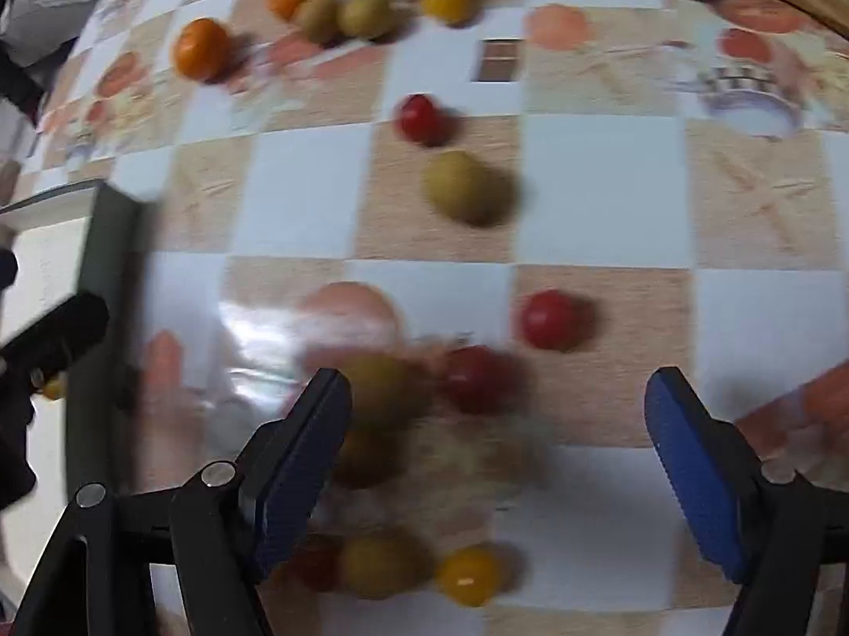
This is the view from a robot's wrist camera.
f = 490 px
**What is the longest measurement of the green-yellow fruit?**
That's around 33 mm.

